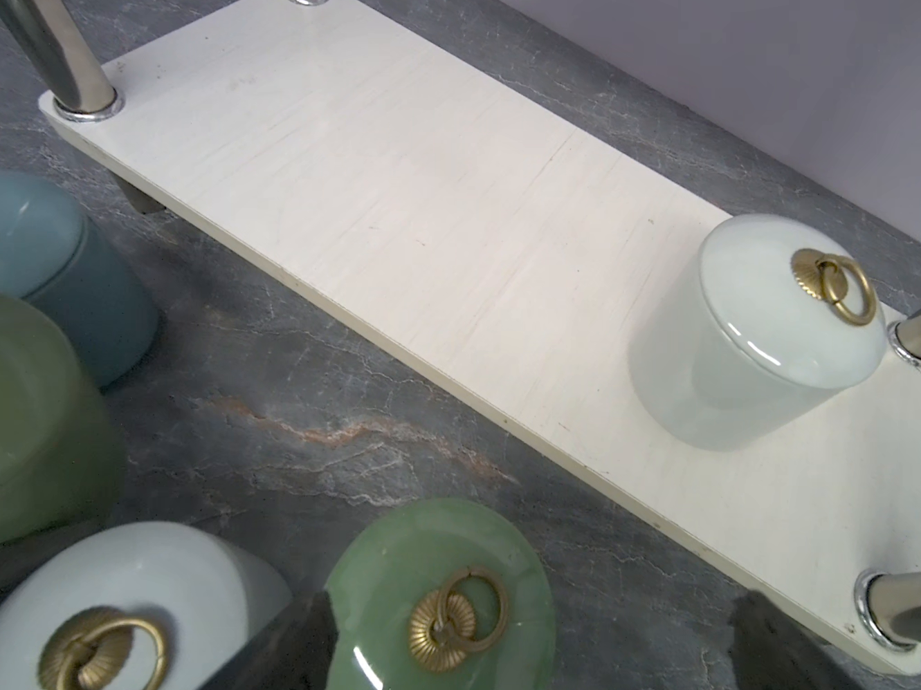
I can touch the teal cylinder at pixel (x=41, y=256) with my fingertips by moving 7.9 inches left, 1.5 inches up and 4.9 inches forward.
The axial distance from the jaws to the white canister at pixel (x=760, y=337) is 3.3 inches.
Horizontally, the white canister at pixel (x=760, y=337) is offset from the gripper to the right.
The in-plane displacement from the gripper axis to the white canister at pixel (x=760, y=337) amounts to 3.1 inches right and 0.9 inches up.
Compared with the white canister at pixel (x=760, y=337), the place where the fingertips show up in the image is lower.
